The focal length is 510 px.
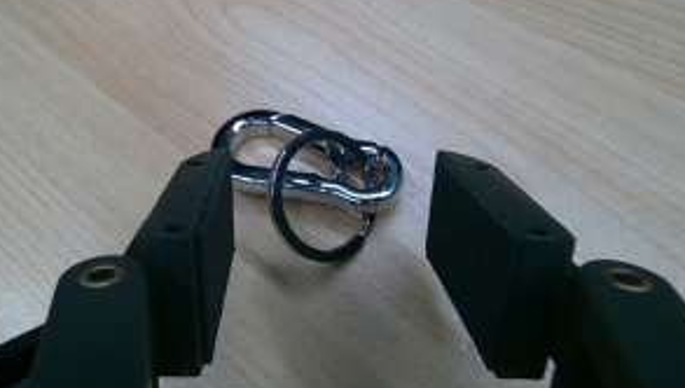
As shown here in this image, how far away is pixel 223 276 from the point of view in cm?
8.4

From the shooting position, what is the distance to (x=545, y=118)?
0.136 metres

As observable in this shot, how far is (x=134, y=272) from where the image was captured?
0.065m

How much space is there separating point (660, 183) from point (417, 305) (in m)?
0.066

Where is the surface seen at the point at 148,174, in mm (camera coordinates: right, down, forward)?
(-51, -5, 129)

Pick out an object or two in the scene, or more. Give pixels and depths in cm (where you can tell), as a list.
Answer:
- thin metal ring [319, 213]
- chrome carabiner clip [312, 167]: 12.9 cm

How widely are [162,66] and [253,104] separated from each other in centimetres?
3.2

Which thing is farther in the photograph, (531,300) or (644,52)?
(644,52)

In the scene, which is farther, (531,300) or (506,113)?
(506,113)

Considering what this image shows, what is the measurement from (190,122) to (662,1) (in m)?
0.140

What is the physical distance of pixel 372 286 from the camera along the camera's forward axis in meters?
0.117

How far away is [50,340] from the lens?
0.179ft

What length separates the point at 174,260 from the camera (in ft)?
0.227

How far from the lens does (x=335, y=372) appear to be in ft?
0.356

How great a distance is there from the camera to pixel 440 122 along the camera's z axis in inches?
5.35

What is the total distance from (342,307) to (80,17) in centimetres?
12.4

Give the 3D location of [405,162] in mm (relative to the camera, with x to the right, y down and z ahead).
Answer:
(16, -8, 130)
